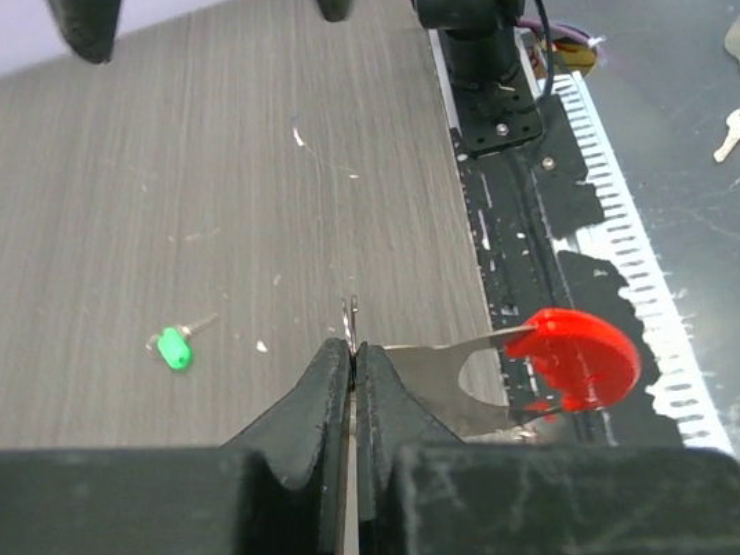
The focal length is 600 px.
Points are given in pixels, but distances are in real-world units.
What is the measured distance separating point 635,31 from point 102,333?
0.580 meters

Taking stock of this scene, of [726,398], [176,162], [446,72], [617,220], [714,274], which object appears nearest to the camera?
[726,398]

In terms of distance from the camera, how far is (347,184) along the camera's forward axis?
0.570 m

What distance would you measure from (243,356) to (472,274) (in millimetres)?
204

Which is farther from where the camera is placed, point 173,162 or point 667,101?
point 173,162

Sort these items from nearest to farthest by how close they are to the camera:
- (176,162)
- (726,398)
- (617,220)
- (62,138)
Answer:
1. (726,398)
2. (617,220)
3. (176,162)
4. (62,138)

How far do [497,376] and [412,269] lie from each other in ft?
0.385

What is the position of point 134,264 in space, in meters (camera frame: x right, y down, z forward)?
(-0.237, -0.013, 0.593)

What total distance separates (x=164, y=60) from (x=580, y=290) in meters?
0.595

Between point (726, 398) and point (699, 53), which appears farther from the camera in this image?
point (699, 53)

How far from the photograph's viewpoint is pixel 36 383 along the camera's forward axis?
21.75 inches

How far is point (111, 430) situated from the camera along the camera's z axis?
505mm

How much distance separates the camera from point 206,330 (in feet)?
1.735

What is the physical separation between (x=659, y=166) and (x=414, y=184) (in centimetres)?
20.3

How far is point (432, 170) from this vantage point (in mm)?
550

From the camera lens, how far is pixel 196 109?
0.689 m

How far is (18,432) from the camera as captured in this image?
530 mm

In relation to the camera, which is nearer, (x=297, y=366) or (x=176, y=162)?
(x=297, y=366)

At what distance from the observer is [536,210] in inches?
19.63

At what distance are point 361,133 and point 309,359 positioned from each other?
242 mm

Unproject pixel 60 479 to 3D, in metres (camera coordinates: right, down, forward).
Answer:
(-0.018, 0.012, 0.033)

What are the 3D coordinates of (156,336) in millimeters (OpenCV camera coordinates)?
(-196, 54, 542)

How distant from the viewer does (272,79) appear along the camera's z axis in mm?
680
